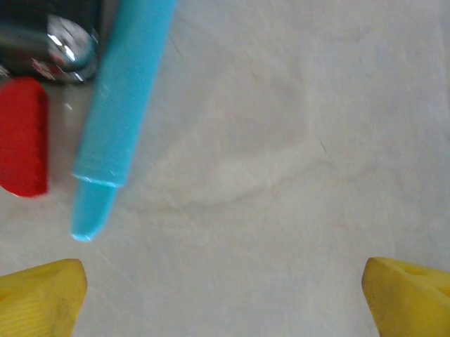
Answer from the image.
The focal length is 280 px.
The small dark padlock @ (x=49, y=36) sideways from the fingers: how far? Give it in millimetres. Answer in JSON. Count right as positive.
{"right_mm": -75}
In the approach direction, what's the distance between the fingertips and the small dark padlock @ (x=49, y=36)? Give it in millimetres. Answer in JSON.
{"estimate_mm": 65}
